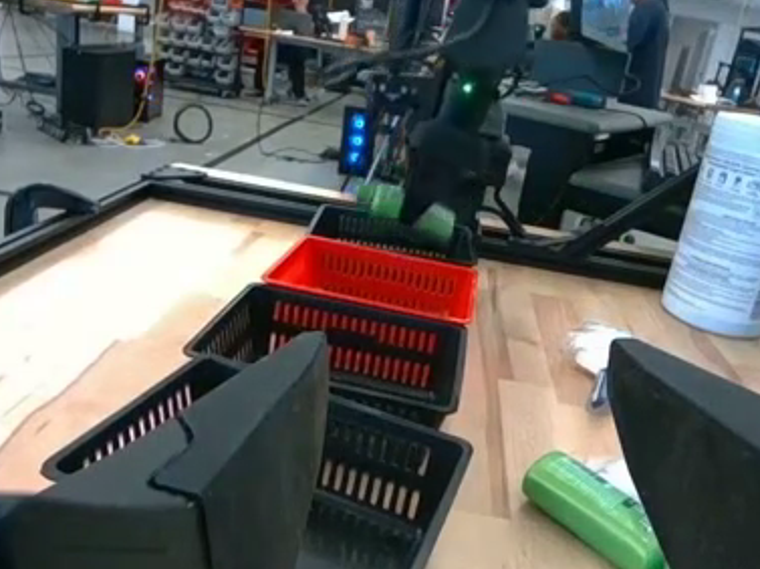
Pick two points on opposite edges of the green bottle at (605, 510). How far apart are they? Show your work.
Actual size ~ 3.1 cm
Opposite edges: (584, 539), (620, 491)
Size in the image = sqrt((620 - 584)**2 + (539 - 491)**2) = 60 px
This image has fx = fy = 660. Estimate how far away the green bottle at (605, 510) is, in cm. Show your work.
Distance from the camera = focal length * actual size / size in the image = 660 * 3.1 / 60 = 34.1 cm
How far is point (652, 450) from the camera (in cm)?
9.1
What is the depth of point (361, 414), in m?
0.327
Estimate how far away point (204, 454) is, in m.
0.066
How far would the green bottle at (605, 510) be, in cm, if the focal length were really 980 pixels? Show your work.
Distance from the camera = focal length * actual size / size in the image = 980 * 3.1 / 60 = 50.6 cm
